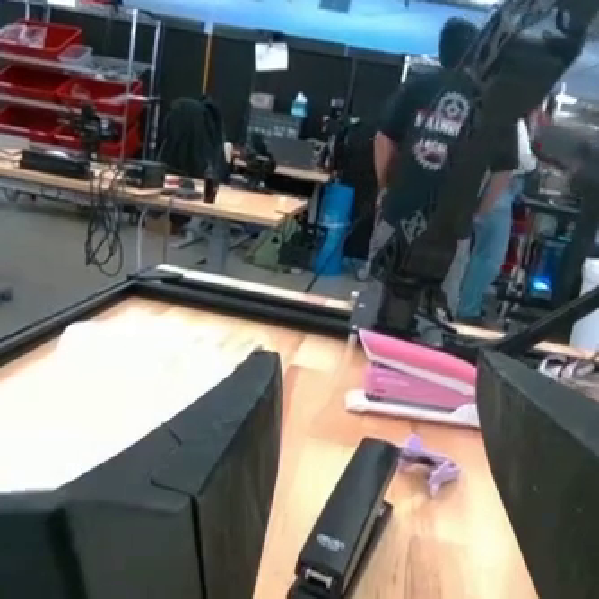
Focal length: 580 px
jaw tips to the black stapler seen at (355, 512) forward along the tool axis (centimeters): 19
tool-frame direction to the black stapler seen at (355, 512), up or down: down
